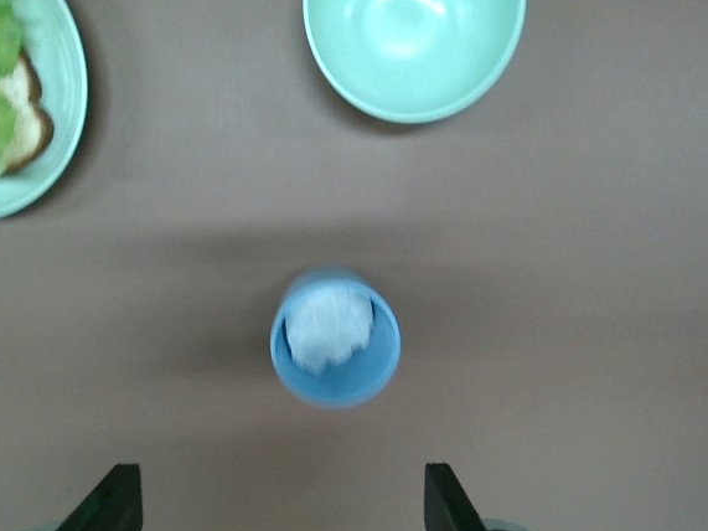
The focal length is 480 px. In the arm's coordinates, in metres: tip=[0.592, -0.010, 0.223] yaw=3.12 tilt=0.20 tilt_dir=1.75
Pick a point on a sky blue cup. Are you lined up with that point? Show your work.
Sky blue cup: pixel (349, 385)
Where the gripper would land: (289, 309)
Error right in the image ~ 0.039 m
Error up in the image ~ -0.049 m
Image right, in the arm's axes = (cos(yaw), sin(yaw)) = (cos(3.12), sin(3.12)) = (-1.000, 0.022)
Image up, in the arm's axes = (-sin(yaw), cos(yaw)) = (-0.022, -1.000)
Move = error right * image right + error up * image up = 0.039 * (-1.000, 0.022) + (-0.049) * (-0.022, -1.000) = (-0.038, 0.050) m
New position = tip + move = (0.592, -0.010) + (-0.038, 0.050) = (0.554, 0.040) m
Distance to move = sqrt((-0.038)**2 + 0.050**2) = 0.063 m
Lined up (within 0.02 m)? 0.063 >= 0.02, so no
